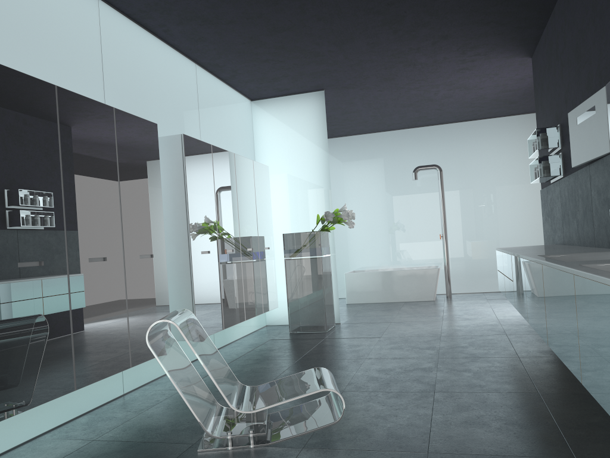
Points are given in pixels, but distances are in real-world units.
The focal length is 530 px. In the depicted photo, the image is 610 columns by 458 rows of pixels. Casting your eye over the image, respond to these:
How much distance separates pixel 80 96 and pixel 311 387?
110 inches

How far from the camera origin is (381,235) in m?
12.1

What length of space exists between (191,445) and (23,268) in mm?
1607

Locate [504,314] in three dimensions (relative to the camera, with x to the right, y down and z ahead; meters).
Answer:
(3.13, 1.16, 8.28)

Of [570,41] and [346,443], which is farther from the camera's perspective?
[570,41]

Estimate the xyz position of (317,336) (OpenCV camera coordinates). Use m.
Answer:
(0.18, 1.35, 7.50)

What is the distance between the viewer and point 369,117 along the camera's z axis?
1065cm

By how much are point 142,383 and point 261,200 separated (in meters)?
3.41

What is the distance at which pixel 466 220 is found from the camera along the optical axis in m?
11.6

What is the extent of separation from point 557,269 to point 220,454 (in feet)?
7.63

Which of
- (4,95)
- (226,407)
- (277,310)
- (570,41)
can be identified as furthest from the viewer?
(277,310)

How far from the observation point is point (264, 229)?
788 cm

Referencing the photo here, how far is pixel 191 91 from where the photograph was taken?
22.2 feet

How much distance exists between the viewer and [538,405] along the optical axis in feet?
12.7

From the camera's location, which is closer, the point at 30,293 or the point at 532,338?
the point at 30,293

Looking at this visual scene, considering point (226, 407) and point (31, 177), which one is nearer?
point (31, 177)

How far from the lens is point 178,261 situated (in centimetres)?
567

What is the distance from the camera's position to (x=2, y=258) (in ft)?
10.7

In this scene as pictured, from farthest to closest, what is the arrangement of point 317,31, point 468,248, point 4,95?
1. point 468,248
2. point 317,31
3. point 4,95

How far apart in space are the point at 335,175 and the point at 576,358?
1002cm

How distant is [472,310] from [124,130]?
257 inches

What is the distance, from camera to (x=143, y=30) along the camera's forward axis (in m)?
5.77

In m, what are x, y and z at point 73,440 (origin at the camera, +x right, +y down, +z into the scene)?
(-1.67, 1.44, 3.82)
